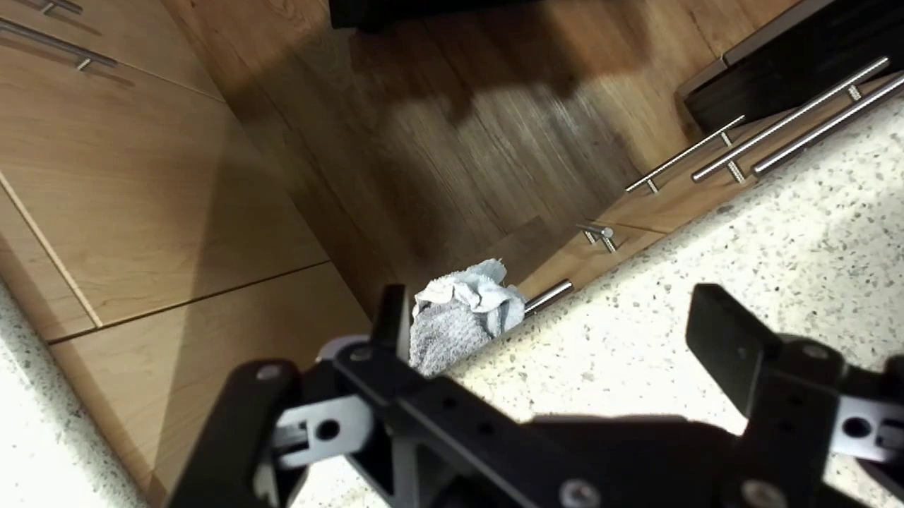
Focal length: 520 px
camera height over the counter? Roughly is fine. It's 333 millimeters up.
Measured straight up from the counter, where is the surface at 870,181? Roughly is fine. Its height is 0 millimeters.
